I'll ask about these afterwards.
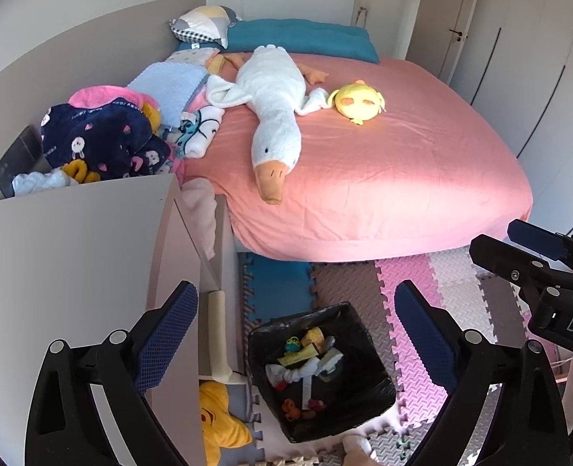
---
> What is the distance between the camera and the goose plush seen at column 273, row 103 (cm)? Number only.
71.2
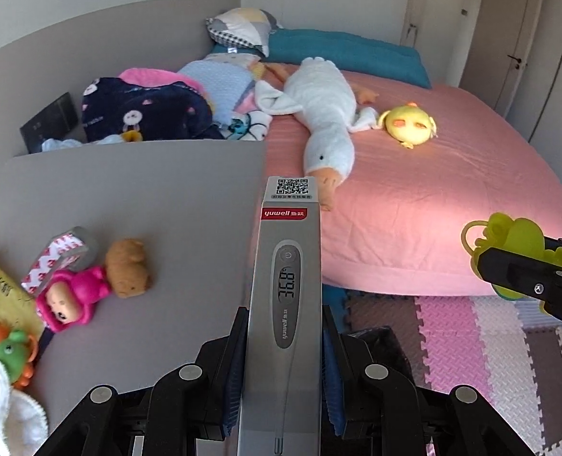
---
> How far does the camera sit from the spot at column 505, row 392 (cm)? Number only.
74.3
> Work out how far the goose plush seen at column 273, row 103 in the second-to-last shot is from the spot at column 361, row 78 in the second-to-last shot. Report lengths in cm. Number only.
75.6
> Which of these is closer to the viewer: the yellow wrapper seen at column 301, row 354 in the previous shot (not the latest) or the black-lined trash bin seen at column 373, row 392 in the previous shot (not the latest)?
black-lined trash bin
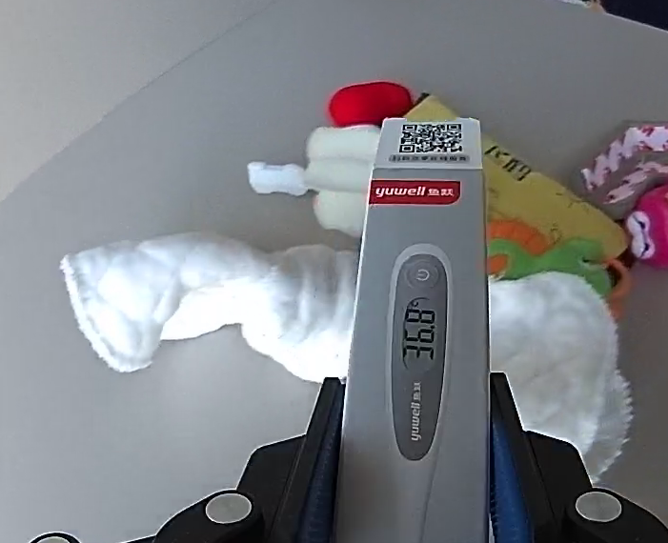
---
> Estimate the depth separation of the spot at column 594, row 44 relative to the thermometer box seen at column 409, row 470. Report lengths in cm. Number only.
28.4
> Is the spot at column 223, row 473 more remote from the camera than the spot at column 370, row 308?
Yes.
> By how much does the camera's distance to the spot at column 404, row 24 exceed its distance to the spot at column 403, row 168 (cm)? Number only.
28.4
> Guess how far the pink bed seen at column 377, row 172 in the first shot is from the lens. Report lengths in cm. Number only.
71.3
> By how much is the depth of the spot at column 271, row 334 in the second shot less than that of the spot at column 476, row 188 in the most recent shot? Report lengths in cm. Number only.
2.8
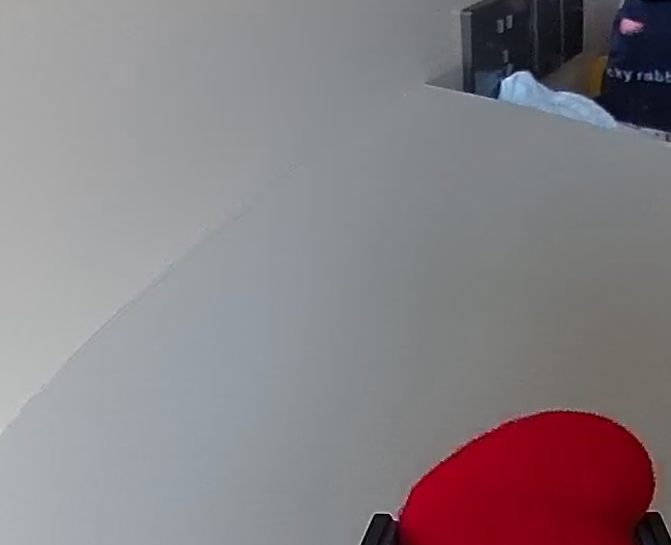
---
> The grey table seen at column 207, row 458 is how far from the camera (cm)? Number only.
20.9
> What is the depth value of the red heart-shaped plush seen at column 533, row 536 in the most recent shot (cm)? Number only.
9.2
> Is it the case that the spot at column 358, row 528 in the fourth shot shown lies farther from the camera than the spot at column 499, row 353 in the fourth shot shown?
No.
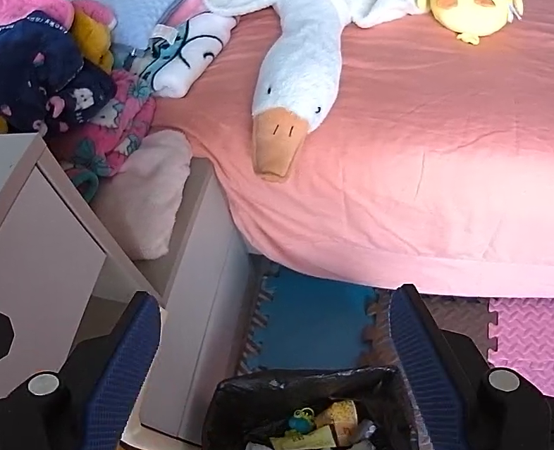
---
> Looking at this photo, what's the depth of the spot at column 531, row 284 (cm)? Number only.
81.2
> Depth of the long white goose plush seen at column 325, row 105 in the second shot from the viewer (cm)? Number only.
89.4
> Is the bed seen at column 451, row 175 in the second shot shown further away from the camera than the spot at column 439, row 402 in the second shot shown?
Yes.
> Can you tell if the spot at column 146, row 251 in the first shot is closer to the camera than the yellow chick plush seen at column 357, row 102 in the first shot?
Yes.
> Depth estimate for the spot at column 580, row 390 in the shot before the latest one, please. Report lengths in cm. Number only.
19.8
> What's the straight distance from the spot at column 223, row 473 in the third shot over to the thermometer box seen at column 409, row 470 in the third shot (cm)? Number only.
12.5
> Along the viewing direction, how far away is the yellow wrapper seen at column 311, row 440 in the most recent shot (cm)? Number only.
76.0
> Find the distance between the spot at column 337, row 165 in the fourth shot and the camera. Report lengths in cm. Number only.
33.2
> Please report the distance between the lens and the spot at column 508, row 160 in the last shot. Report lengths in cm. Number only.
61.6
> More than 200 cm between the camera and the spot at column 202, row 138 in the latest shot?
No.
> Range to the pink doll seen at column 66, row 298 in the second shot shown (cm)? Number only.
16.1
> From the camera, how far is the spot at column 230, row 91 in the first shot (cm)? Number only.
77.4
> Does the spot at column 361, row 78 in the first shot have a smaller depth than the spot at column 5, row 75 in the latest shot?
No.
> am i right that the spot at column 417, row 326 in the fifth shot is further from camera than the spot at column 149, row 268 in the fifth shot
No.
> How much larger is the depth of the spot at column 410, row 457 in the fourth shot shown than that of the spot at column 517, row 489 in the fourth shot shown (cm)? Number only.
9.5
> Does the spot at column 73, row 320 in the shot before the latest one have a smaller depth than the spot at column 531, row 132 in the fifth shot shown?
Yes.
